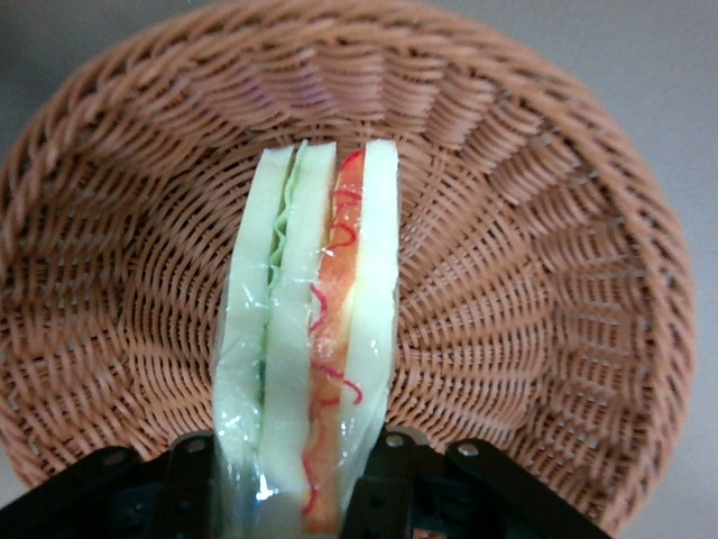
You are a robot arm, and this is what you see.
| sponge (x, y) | not in frame |
| point (282, 261) vs point (582, 194) farther | point (582, 194) |
| pixel of the sandwich | (309, 336) |
| the reddish-brown wicker basket at pixel (539, 281) depth | 20cm |
| range to point (371, 47) | 14cm |
